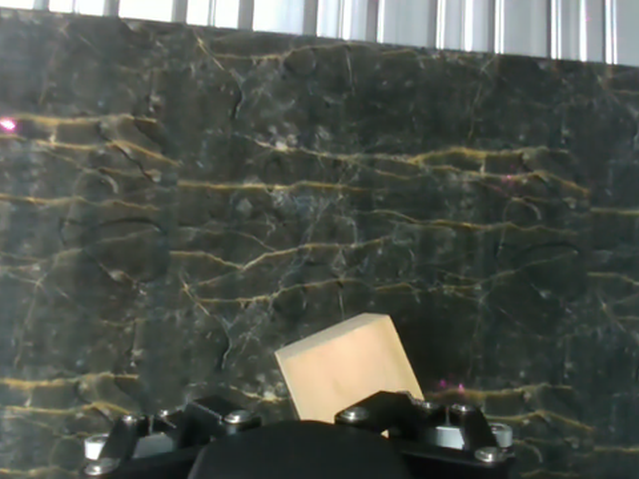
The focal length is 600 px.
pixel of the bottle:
No bottle in view.
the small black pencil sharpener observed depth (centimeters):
Not in the image.
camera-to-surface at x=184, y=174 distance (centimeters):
35.5
